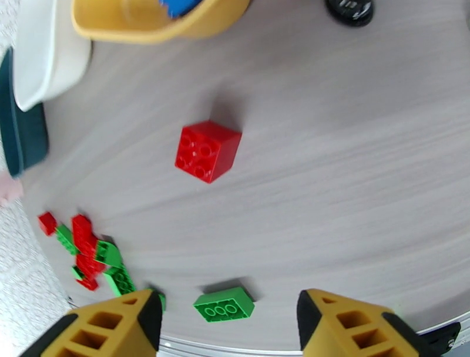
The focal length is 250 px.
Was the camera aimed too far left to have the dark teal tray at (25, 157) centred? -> No
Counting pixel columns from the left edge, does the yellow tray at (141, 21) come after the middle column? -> No
